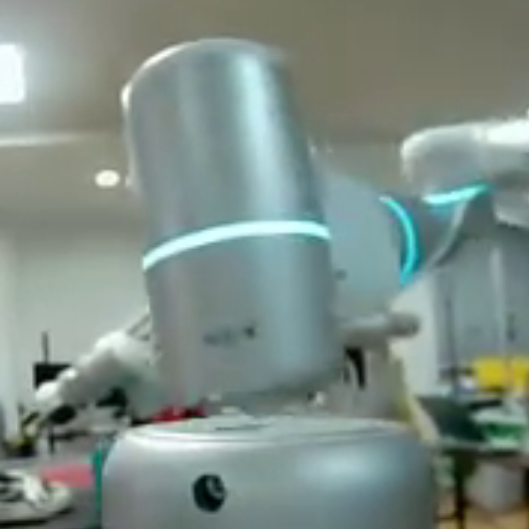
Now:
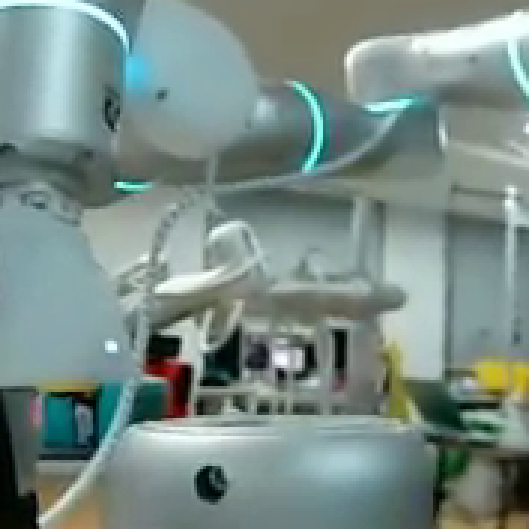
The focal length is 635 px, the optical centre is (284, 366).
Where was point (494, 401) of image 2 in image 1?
[496, 399]
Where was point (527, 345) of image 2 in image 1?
[522, 340]
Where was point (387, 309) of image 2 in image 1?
[401, 334]
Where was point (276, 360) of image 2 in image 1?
hidden
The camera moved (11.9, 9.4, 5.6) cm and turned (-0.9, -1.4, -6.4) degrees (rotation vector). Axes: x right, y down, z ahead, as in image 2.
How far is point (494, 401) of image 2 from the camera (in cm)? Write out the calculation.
Match in image 1: (496, 399)
Lens distortion: too large to triangulate
Depth ≈ 450.2 cm
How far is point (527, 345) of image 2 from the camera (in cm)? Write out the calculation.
Match in image 1: (522, 340)
Lens distortion: too large to triangulate
Depth ≈ 467.8 cm
